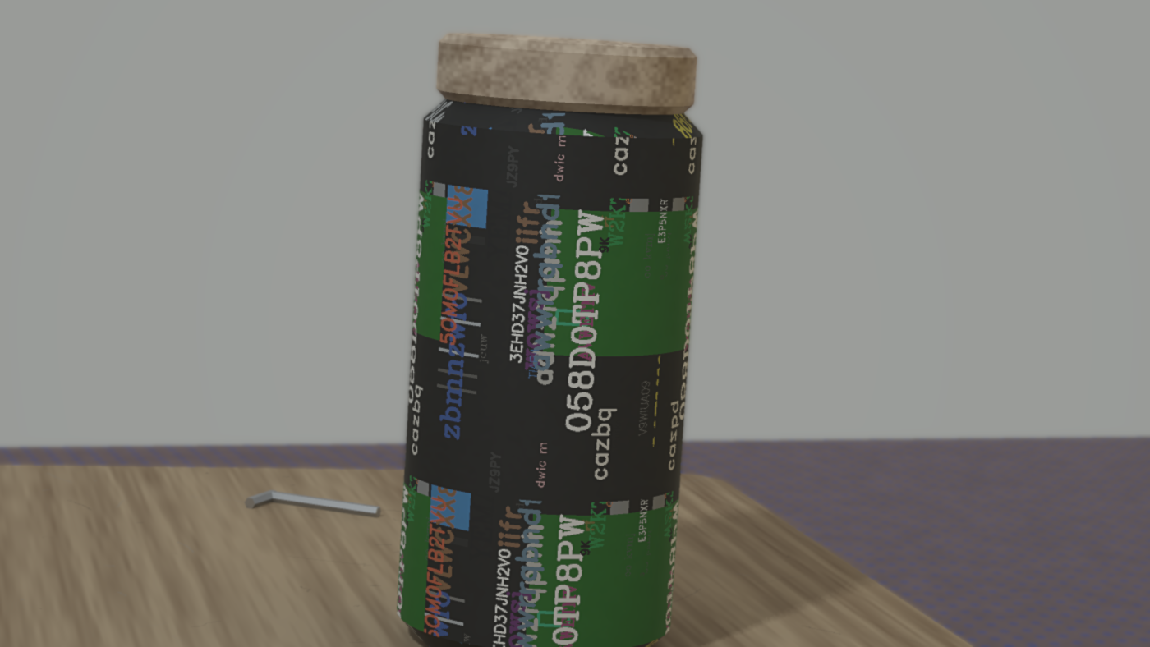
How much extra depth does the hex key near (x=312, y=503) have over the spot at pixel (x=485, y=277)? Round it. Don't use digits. seven inches
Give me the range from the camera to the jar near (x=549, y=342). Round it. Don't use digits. twenty-three inches
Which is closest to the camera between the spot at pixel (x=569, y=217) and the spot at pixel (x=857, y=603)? the spot at pixel (x=569, y=217)
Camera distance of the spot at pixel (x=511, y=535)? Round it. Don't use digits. twenty-three inches
